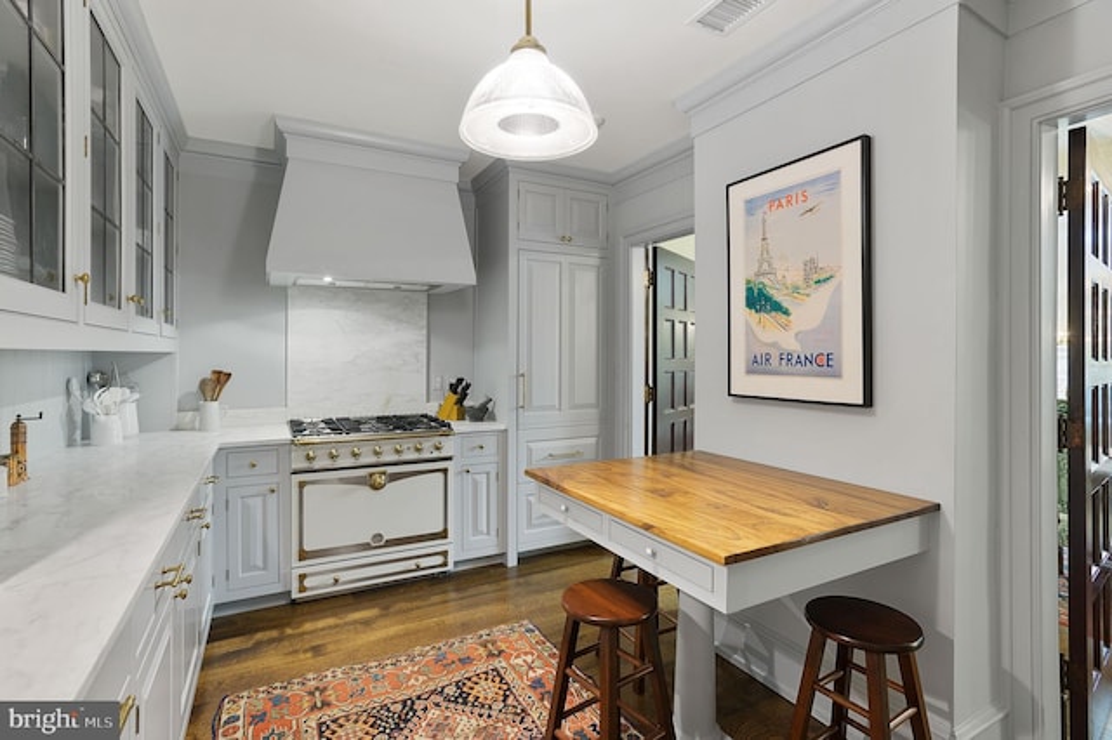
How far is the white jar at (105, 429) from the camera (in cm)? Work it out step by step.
Endpoints: (90, 430), (124, 430)
Physical size ≈ 15.3 cm
Size in pixels = 124 − 90 = 34 px
Focal length ≈ 560 px
Depth = focal length × physical size / size in pixels = 560 × 15.3 / 34 = 252.0 cm
